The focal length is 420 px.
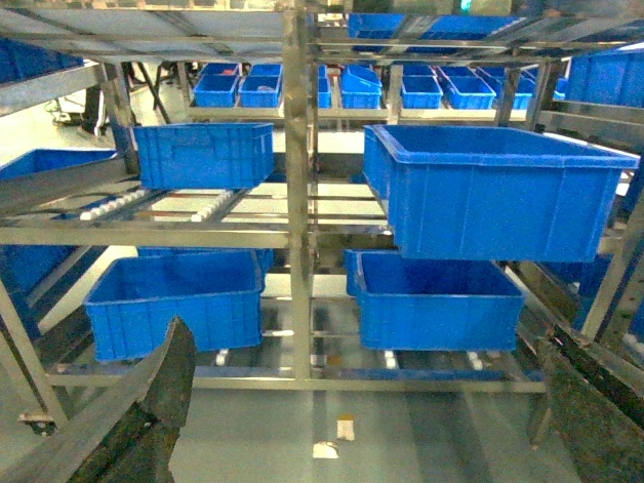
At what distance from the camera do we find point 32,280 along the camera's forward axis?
1.110 metres

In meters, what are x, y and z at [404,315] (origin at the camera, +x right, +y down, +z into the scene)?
(0.216, 0.195, 1.085)

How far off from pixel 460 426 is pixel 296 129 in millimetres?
1024

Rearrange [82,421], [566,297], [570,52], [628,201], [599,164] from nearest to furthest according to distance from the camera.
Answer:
1. [82,421]
2. [599,164]
3. [628,201]
4. [570,52]
5. [566,297]

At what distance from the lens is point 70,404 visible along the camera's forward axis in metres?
1.116

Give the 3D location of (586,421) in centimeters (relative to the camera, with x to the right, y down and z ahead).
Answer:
(5.2, 3.6, 8.0)

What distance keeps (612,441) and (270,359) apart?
142.6cm

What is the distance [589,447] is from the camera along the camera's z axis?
80 millimetres

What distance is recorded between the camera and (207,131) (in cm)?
106.9

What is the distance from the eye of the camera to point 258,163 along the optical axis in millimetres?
1160

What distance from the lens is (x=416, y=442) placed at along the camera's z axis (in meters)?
1.185

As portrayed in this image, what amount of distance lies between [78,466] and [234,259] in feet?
4.247

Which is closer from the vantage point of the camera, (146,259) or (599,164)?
(599,164)

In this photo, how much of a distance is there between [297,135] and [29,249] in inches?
32.96

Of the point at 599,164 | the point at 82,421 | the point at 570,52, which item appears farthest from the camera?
the point at 570,52

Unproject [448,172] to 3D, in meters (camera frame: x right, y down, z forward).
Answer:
(0.184, -0.101, 0.602)

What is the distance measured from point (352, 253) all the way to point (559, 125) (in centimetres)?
73.9

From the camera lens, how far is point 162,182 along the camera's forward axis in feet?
3.655

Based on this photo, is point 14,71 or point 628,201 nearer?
point 628,201

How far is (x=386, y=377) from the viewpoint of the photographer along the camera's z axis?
1021 mm

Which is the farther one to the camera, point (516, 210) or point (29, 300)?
point (29, 300)

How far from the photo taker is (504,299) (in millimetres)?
1064

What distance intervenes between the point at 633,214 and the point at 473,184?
418mm
